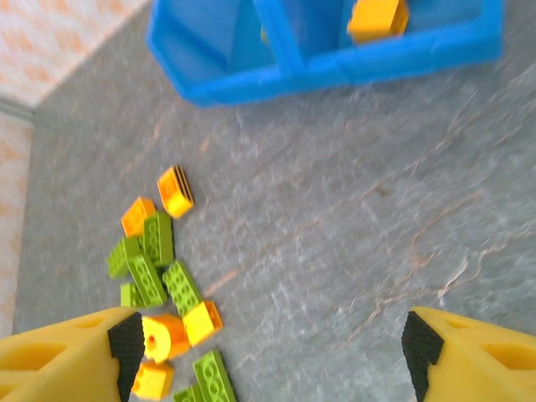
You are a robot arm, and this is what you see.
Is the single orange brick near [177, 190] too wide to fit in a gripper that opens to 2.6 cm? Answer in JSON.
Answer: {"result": true}
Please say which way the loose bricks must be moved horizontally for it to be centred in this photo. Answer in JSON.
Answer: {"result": "right"}
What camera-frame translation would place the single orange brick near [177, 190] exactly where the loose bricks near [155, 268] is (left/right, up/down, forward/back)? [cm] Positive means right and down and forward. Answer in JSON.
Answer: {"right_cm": -3, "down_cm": 10, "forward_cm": 0}
